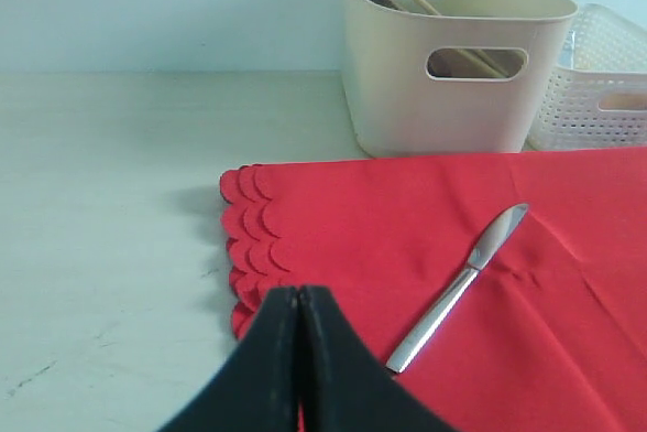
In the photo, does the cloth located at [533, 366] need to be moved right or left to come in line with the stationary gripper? Left.
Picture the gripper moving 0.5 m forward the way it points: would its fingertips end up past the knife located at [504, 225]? Yes.
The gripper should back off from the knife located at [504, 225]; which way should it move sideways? Left.
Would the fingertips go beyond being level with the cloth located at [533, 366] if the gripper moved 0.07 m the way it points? No.
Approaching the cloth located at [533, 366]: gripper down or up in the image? Down.
